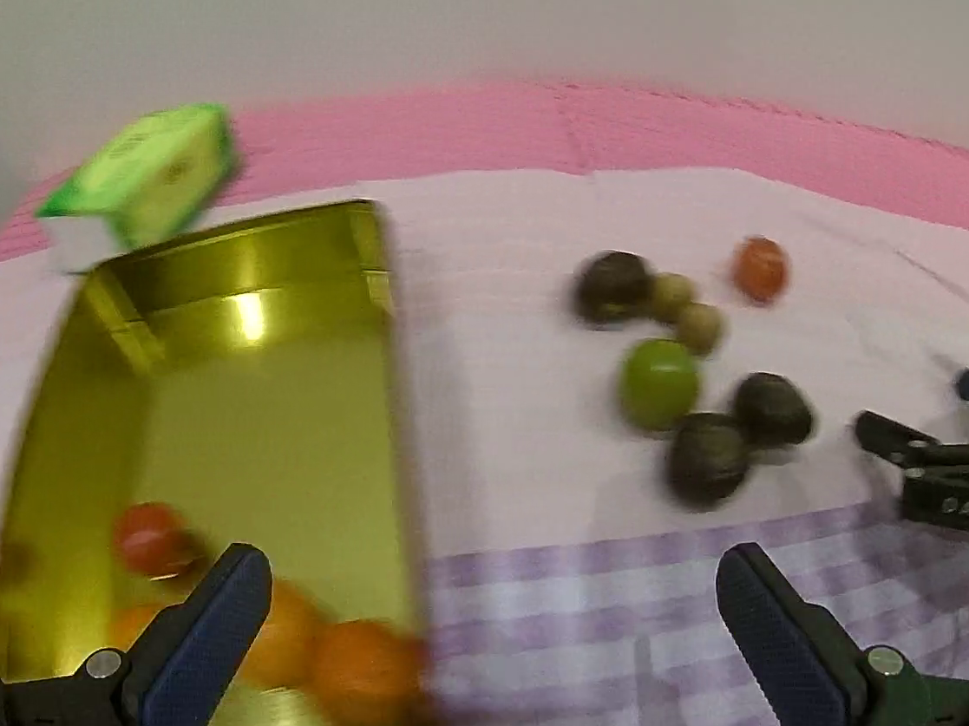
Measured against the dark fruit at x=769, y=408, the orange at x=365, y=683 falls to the left in the image.
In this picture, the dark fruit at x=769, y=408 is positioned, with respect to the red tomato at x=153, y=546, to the right.
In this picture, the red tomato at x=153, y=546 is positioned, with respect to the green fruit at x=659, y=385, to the left.
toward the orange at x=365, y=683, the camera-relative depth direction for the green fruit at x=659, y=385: closer
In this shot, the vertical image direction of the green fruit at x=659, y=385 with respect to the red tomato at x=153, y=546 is up.
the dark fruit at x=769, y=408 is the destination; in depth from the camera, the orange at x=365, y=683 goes farther
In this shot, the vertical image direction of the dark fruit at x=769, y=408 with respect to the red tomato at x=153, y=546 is up.
